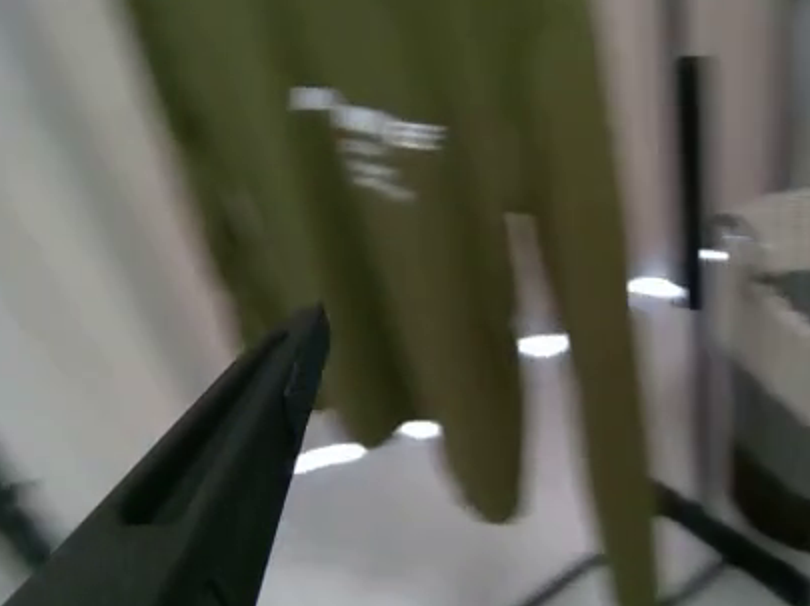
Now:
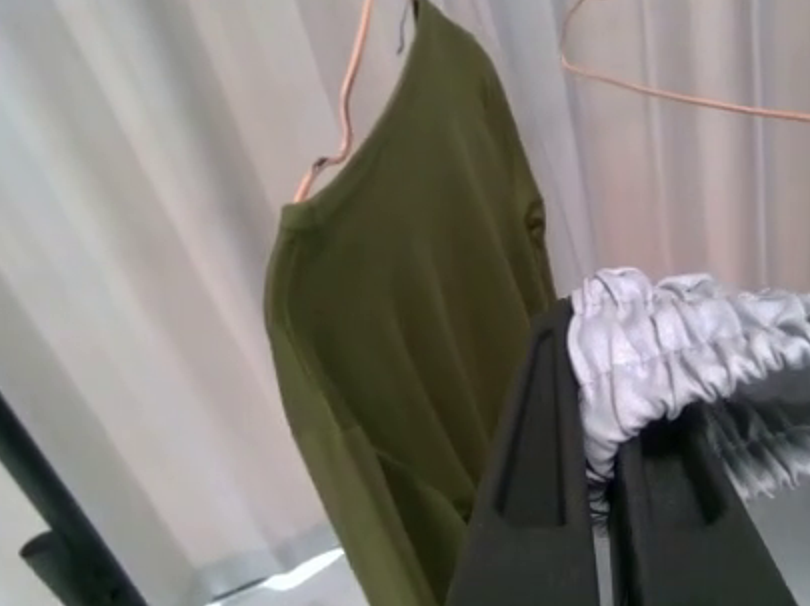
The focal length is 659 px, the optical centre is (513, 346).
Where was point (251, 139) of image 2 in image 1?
[57, 27]
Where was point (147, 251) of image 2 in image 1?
out of view
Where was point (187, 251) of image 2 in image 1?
out of view
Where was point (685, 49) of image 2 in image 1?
out of view
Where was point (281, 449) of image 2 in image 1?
[120, 386]
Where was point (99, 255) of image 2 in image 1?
out of view
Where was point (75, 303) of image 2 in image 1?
out of view
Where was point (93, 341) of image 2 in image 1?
out of view
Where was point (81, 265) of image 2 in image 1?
out of view
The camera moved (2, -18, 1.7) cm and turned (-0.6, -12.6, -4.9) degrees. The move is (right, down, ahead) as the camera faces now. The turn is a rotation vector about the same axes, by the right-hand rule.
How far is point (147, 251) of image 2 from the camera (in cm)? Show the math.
In image 1: out of view, so can't triangulate
Depth by eye ≈ 100.3 cm
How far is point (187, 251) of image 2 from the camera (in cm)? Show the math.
In image 1: out of view, so can't triangulate
Depth by eye ≈ 102.5 cm
